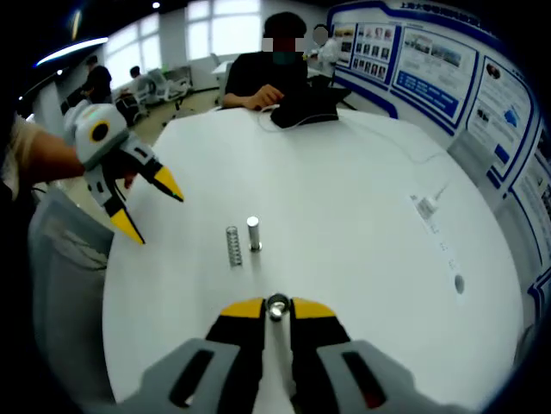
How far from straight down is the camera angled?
approximately 40 deg
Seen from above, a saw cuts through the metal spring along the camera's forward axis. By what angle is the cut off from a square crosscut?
approximately 76 deg
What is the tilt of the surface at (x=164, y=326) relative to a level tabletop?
approximately 0 deg
